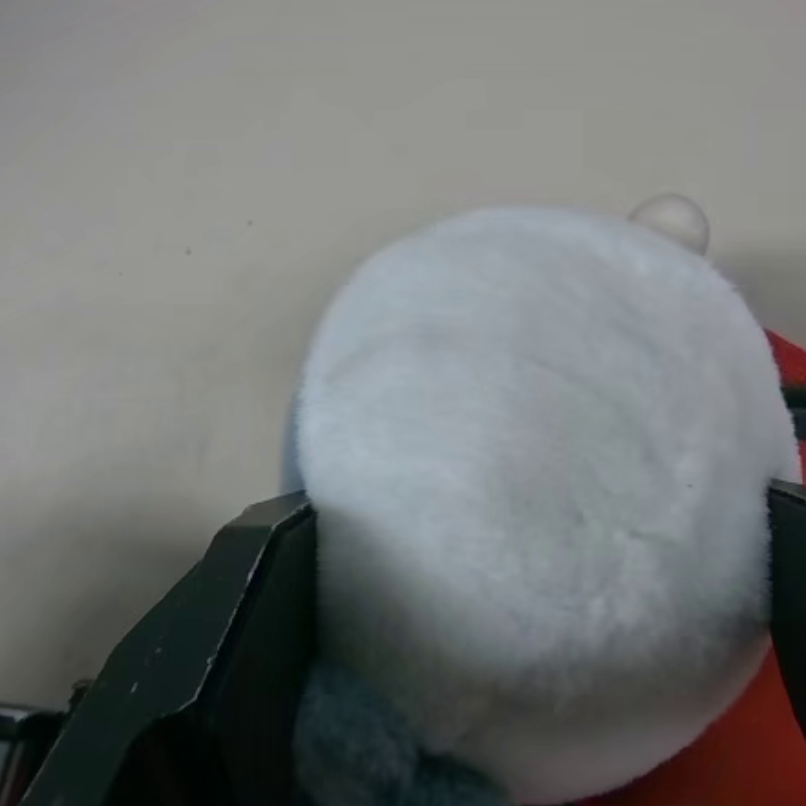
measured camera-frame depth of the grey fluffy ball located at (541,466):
3 in
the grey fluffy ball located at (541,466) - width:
2 in
